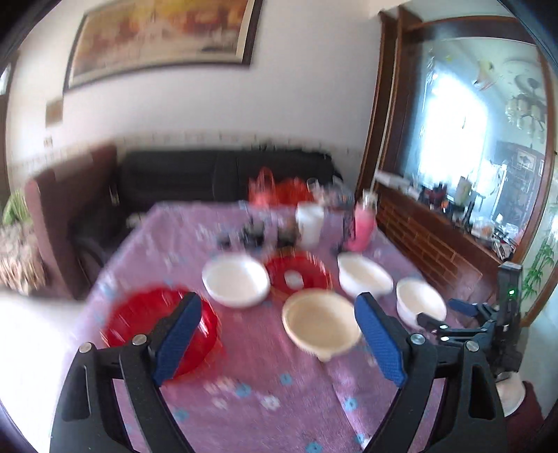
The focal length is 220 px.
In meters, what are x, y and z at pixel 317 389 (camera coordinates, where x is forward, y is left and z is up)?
(0.275, -0.062, -0.246)

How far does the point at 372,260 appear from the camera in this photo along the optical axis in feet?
2.052

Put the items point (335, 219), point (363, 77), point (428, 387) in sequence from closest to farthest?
point (428, 387), point (335, 219), point (363, 77)

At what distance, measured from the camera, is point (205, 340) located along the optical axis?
29.3 cm

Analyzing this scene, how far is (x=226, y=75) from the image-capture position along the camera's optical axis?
1361mm

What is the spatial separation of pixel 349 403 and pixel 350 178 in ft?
6.897

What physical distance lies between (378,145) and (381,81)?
0.615 meters

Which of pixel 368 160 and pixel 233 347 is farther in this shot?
pixel 368 160

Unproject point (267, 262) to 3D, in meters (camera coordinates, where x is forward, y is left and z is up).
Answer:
(0.508, 0.026, -0.064)

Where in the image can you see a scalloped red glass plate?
[142, 316]

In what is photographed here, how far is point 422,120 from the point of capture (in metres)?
1.249

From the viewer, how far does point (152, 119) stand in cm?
139.4

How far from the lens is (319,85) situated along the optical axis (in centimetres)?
154.6

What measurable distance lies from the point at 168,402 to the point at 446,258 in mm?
1295

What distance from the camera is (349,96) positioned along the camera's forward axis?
5.378 feet

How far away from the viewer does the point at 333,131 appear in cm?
180.2

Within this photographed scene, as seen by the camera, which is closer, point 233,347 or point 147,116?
point 233,347

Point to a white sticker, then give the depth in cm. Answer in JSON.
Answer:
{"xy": [296, 275], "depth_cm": 52.3}

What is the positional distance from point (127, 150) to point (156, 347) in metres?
2.064
